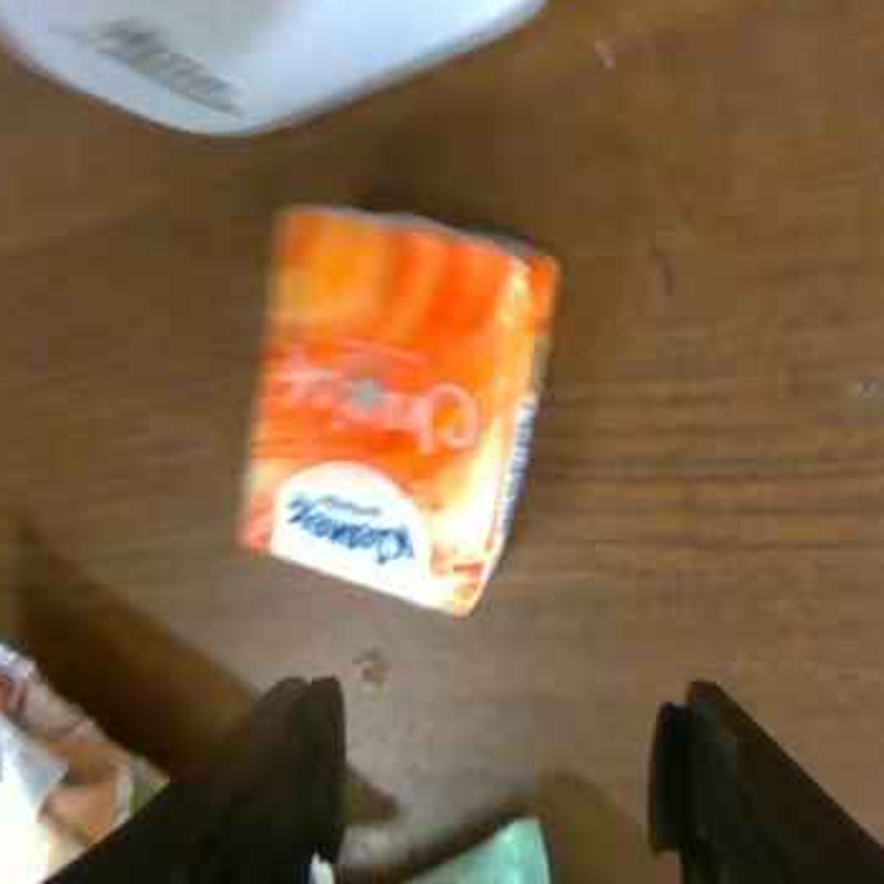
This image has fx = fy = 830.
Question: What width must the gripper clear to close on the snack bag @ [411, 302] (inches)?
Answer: 2.2 in or so.

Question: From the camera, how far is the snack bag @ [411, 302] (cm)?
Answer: It's about 15.6 cm away.

